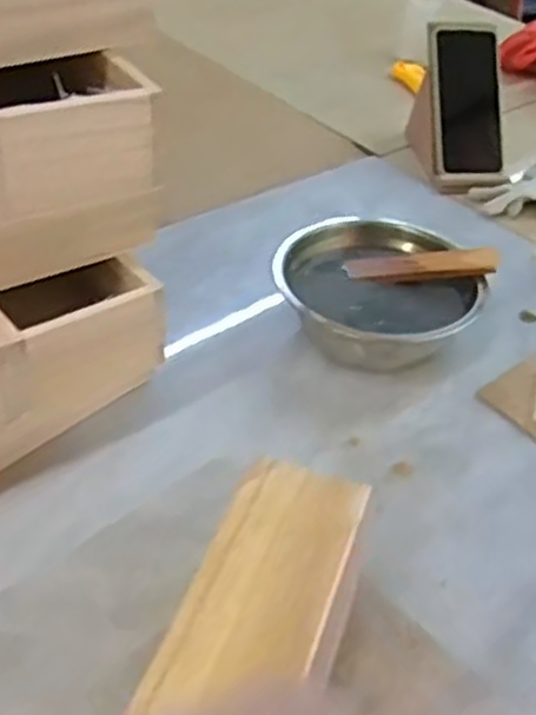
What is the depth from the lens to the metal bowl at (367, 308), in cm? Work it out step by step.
Edges: (276, 289), (488, 289)
Real size across the line of sight ≈ 18.0 cm
Size in pixels = 488 - 276 = 212 px
Focal length ≈ 870 px
Depth = focal length · real size / size in pixels = 870 · 18.0 / 212 = 73.9 cm
